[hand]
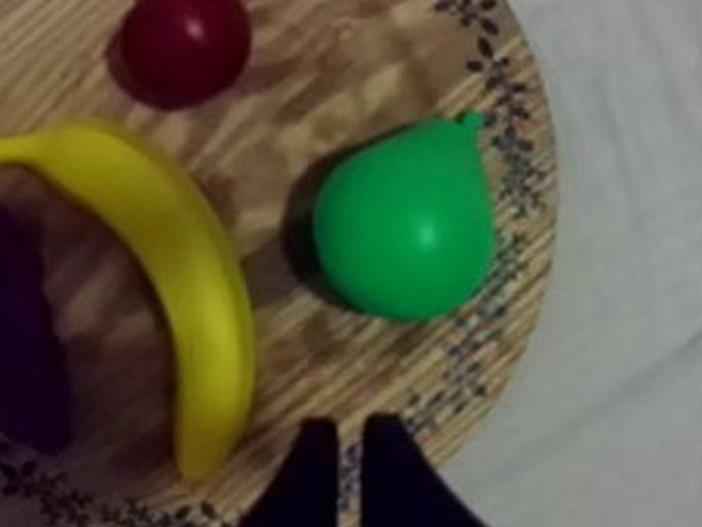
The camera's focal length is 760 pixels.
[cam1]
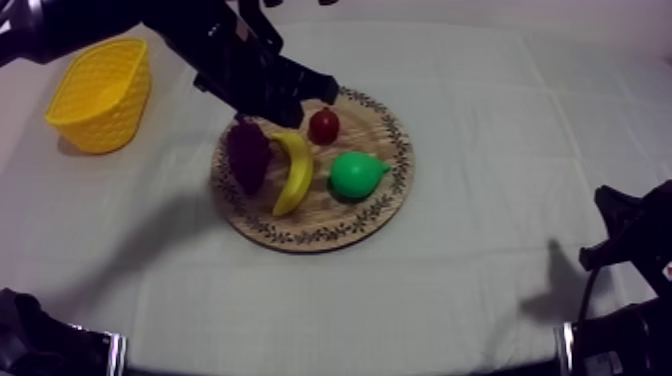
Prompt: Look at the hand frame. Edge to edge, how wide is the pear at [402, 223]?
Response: 6.6 centimeters

